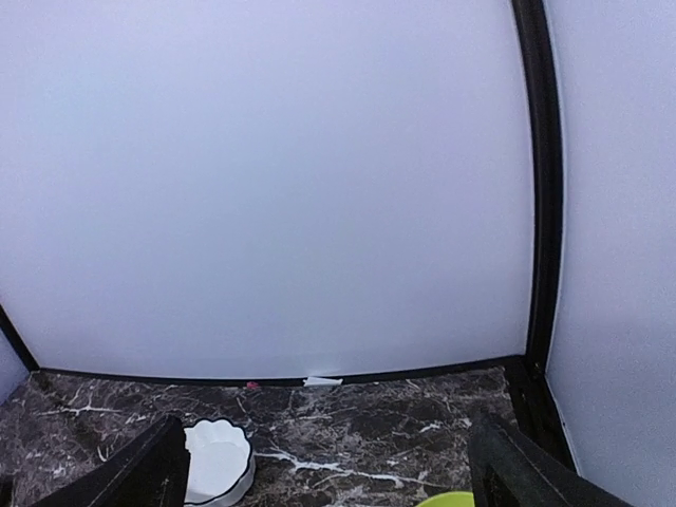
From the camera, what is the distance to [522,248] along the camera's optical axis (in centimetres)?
42.8

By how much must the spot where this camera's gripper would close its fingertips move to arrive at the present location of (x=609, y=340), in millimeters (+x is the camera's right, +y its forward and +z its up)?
(285, 189, -35)

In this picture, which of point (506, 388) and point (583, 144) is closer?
point (583, 144)

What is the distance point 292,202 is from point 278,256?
0.080 metres

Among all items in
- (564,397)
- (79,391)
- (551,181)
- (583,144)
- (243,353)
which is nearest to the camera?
(583,144)

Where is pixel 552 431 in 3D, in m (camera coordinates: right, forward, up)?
(0.294, 0.373, -0.232)

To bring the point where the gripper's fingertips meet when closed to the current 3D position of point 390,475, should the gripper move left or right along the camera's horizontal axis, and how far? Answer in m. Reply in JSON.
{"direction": "right", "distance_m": 0.072}

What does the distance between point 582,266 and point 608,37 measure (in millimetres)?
249

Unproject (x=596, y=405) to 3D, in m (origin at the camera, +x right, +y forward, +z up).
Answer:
(0.299, 0.303, -0.168)

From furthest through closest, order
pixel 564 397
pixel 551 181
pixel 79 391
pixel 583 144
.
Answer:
pixel 79 391 → pixel 564 397 → pixel 551 181 → pixel 583 144

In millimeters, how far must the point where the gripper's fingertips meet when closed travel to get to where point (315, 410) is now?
431

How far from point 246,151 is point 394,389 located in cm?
38.1

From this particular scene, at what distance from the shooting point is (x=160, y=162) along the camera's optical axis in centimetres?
45.2

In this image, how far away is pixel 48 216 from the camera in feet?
1.731

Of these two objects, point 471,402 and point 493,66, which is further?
point 471,402

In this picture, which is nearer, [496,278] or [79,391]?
[496,278]

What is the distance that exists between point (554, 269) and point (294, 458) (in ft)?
1.362

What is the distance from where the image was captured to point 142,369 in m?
0.649

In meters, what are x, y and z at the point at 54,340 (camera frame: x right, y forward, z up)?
(-0.662, 0.685, -0.208)

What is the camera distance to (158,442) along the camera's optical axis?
0.075 meters

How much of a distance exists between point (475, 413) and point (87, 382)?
763 mm

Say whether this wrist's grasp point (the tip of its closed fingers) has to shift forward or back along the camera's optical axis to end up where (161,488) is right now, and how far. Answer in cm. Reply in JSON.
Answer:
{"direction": "back", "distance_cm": 2.1}

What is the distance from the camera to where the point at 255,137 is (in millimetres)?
420

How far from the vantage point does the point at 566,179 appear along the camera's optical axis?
0.354 metres

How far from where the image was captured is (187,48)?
0.379 meters

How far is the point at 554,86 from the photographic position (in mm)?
313

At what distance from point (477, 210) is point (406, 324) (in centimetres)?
19.1
